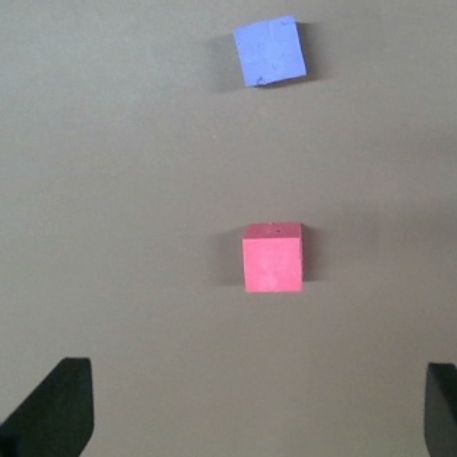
the purple-blue block at (269, 44) span across: 60 mm.
the red-pink block at (272, 247) width across: 60 mm.
straight-line distance the red-pink block at (272, 247) to the purple-blue block at (269, 44): 206 mm.
sensor-to-red-pink block at (272, 247) distance: 590 mm.
